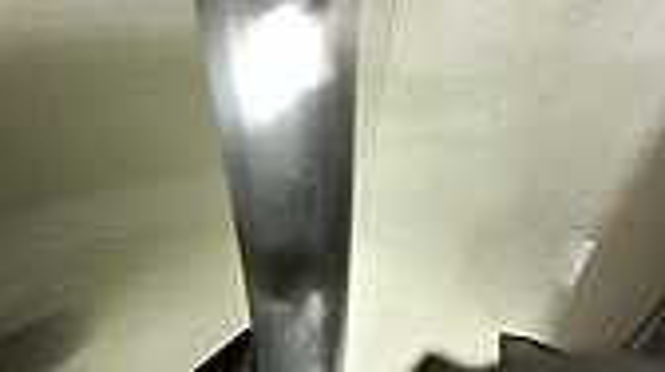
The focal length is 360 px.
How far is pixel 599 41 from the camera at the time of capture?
55.9 centimetres

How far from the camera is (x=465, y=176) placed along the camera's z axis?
72.0 centimetres

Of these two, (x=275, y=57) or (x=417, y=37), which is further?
(x=417, y=37)

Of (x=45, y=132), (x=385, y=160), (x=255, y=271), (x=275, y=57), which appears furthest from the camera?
(x=385, y=160)

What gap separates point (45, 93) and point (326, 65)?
28.7 centimetres

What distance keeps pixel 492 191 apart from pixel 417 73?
0.281m

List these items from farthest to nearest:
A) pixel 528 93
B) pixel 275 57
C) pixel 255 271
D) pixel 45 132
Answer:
1. pixel 528 93
2. pixel 45 132
3. pixel 255 271
4. pixel 275 57

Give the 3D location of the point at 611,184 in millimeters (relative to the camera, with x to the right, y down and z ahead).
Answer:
(460, -3, 589)

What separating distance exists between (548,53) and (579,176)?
8.50 inches

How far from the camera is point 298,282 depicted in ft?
0.335

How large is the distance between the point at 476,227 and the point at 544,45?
1.154 ft

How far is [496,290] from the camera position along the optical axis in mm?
737

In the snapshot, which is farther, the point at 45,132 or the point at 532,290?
the point at 532,290

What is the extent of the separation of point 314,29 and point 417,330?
960 mm

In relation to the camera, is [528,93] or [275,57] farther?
[528,93]

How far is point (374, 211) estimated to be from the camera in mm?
883

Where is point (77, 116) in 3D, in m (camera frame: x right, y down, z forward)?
(-0.205, -0.056, 0.289)

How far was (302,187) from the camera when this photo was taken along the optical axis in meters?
0.089

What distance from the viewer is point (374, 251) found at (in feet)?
3.013

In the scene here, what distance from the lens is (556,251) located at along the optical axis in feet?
2.157

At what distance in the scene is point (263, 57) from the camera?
0.072 metres

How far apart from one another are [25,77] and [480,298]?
803mm

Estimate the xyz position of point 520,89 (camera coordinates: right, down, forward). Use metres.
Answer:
(0.334, -0.172, 0.633)
